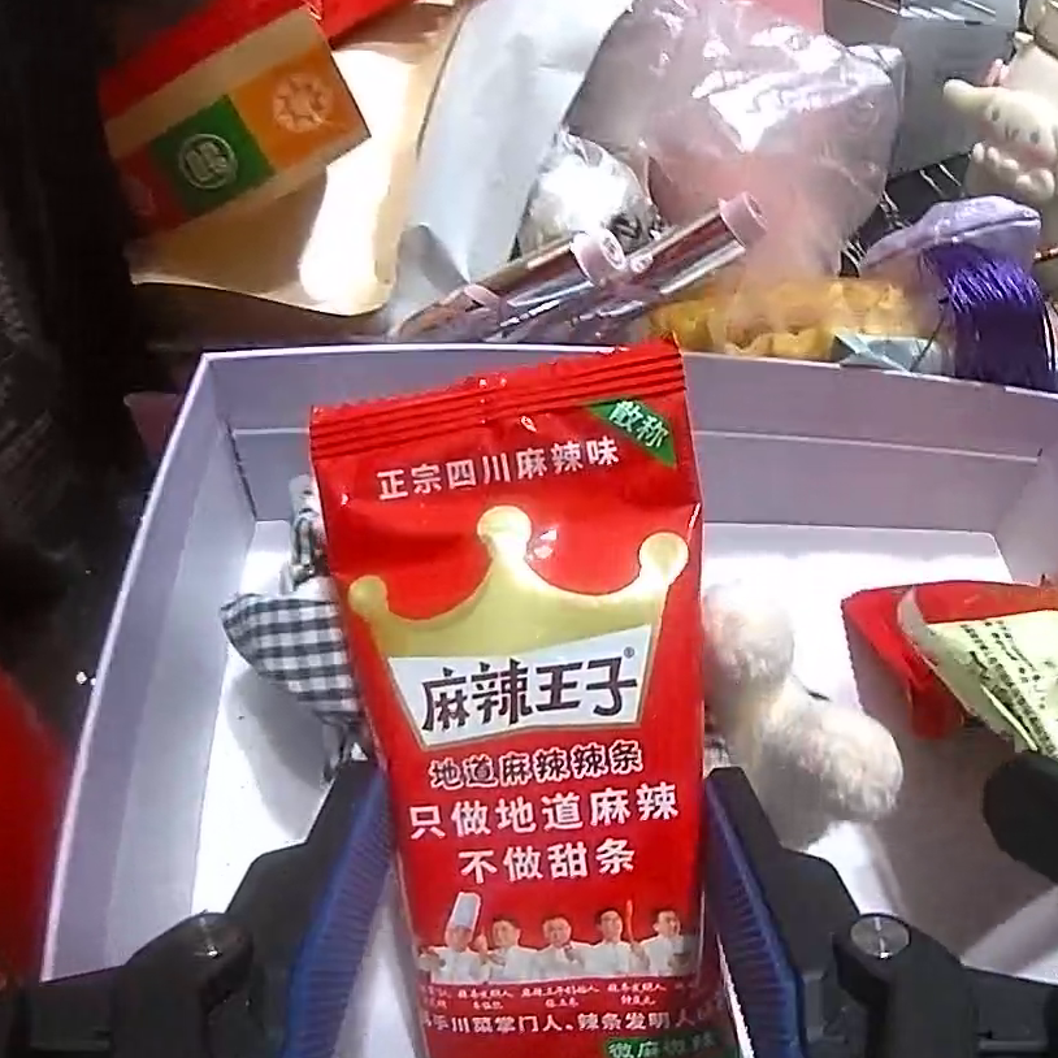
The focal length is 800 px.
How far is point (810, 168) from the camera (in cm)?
15.3
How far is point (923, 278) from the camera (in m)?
0.18
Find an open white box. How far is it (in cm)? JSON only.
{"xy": [147, 607], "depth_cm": 13.1}
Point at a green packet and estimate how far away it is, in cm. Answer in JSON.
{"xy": [1046, 685], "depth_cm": 12.4}
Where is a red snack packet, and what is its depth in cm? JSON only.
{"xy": [538, 737], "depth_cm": 11.3}
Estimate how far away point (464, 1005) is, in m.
0.11
